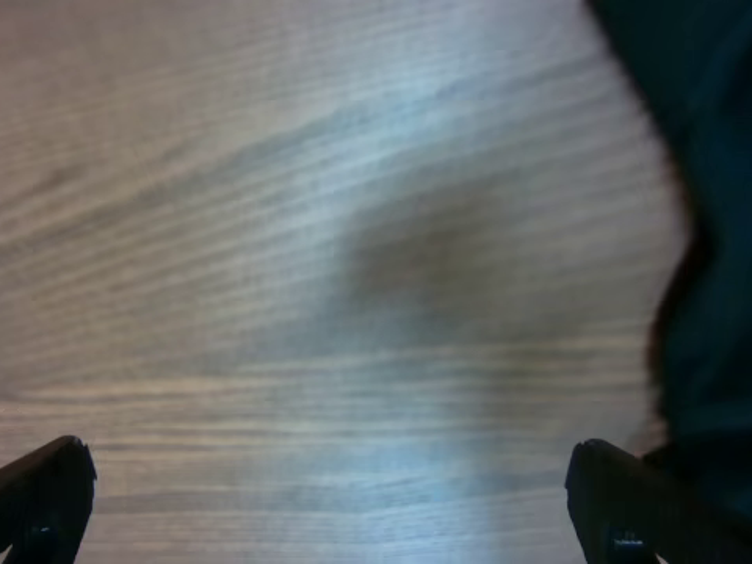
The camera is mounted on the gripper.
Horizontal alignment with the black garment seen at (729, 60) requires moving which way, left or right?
Right
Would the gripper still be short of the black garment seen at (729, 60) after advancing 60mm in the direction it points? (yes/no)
Yes
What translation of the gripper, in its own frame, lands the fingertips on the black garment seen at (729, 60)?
Right 155mm, up 67mm, forward 144mm
